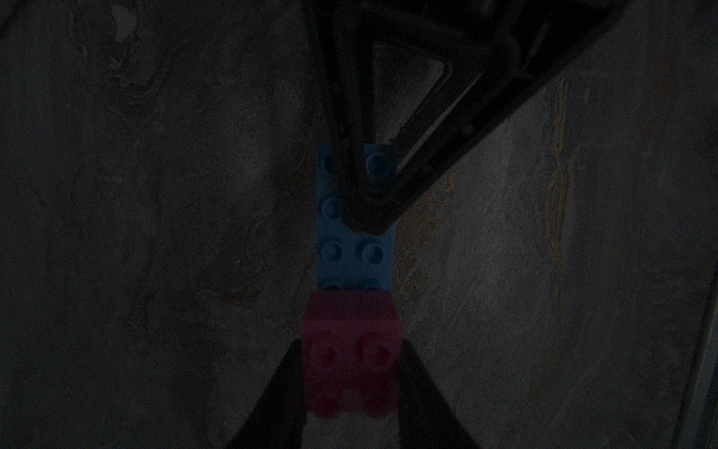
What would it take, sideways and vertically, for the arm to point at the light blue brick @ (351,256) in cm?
Left 0.1 cm, then up 2.9 cm
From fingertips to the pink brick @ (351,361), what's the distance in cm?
About 1.6 cm
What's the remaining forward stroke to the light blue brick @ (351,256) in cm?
About 1.9 cm
